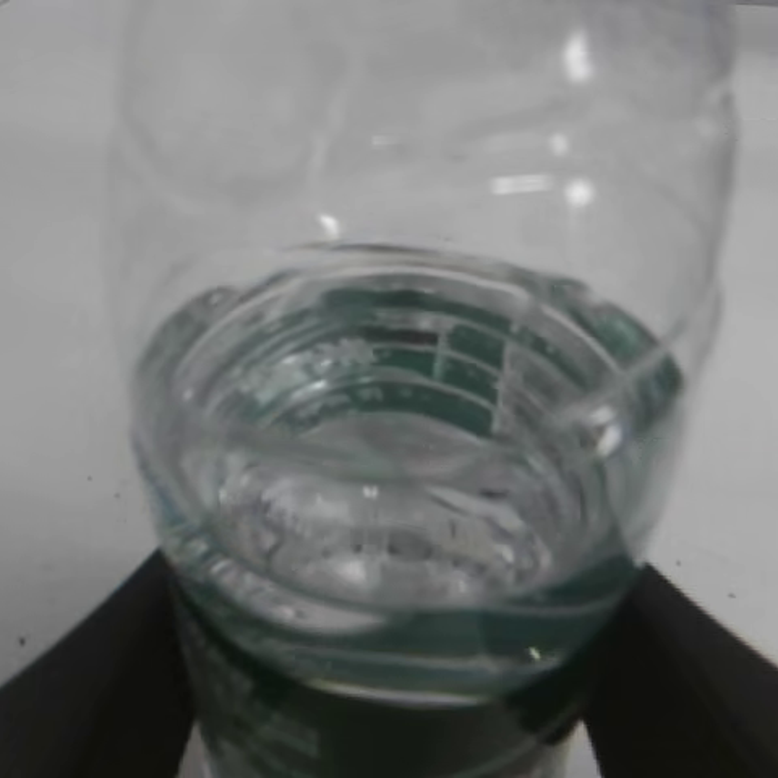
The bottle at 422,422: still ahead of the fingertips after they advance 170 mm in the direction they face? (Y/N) N
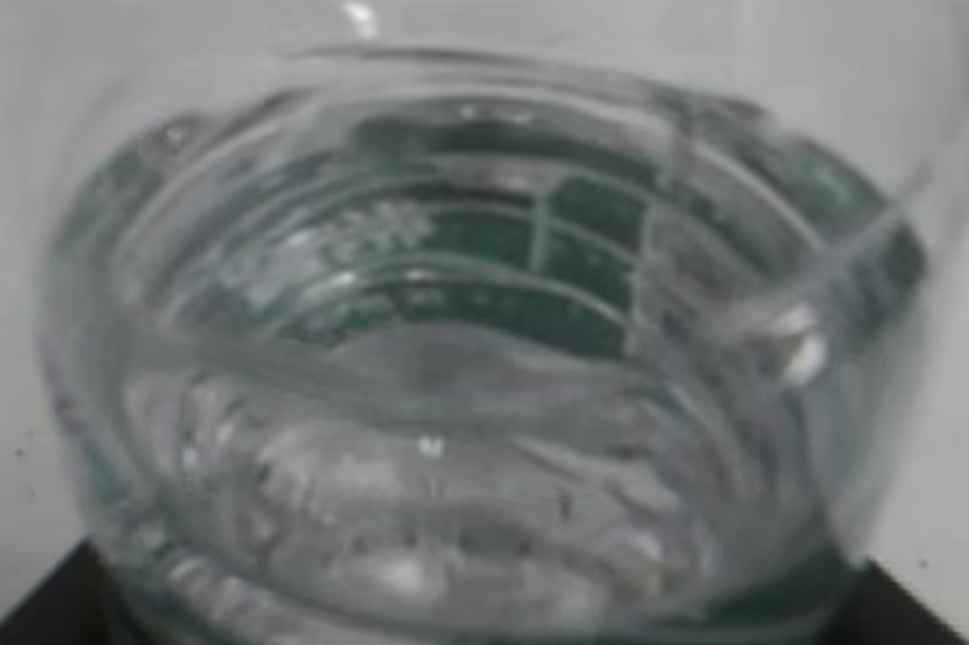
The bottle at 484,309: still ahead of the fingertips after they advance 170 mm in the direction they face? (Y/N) N
